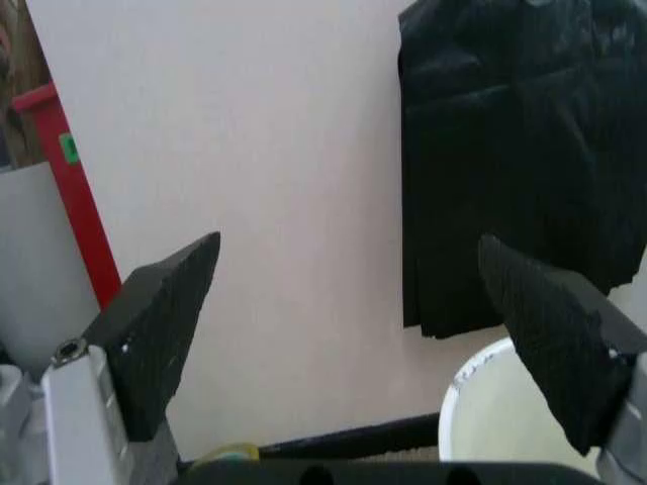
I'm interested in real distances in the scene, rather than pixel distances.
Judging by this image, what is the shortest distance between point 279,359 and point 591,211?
48.0 centimetres

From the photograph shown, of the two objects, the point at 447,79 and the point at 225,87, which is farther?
the point at 225,87

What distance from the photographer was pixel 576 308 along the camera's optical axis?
0.080 metres

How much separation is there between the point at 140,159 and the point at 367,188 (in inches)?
13.09

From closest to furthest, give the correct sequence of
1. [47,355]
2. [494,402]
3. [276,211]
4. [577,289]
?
[577,289] < [494,402] < [276,211] < [47,355]

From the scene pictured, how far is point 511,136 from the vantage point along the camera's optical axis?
39.3cm

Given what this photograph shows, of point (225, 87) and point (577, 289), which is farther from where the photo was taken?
point (225, 87)

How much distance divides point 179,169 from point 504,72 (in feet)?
1.428

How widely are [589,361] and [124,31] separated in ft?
1.743

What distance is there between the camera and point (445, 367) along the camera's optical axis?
22.10 inches

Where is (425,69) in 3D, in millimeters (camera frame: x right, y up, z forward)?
(117, 152, 376)

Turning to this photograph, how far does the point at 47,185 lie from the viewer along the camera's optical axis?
678 millimetres

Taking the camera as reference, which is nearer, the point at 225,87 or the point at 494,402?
the point at 494,402

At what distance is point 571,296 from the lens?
8.3 centimetres

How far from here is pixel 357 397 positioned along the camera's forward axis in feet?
1.903

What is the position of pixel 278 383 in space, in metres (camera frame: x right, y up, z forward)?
(-0.078, -0.181, 0.573)

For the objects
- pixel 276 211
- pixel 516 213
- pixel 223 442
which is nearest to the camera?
pixel 516 213

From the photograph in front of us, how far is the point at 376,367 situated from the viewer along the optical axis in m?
0.563

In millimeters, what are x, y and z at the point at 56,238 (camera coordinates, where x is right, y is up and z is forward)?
(-579, 11, 703)

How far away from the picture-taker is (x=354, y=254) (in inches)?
20.02

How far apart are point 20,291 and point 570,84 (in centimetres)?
103.1

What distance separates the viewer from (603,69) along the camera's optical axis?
387 mm

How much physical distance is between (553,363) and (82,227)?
777mm
